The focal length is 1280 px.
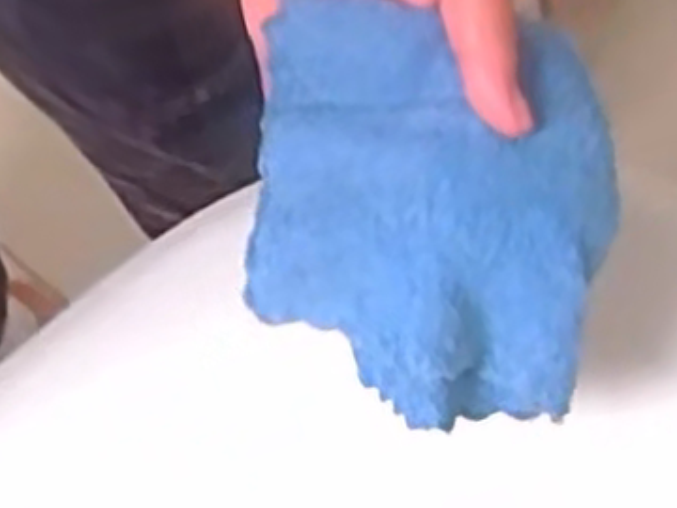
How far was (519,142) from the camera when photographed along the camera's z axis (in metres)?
0.377

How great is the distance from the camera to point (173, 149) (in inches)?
26.85

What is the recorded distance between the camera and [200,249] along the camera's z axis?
50.4 cm

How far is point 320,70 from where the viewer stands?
39.5 centimetres

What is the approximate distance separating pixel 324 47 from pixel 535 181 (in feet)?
0.253

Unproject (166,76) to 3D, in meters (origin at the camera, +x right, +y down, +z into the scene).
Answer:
(-0.084, -0.088, 0.647)

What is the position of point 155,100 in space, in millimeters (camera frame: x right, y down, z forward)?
(-91, -78, 659)

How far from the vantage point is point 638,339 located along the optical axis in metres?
0.489

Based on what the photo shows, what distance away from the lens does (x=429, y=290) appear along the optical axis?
1.219 feet

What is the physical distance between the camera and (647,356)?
0.487 m

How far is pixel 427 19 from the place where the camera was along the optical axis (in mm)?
388

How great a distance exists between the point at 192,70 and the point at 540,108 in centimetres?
29.5

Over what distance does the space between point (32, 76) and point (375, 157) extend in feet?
1.146

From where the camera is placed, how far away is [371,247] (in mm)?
379

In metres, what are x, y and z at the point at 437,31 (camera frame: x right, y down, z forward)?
(0.030, -0.068, 0.387)
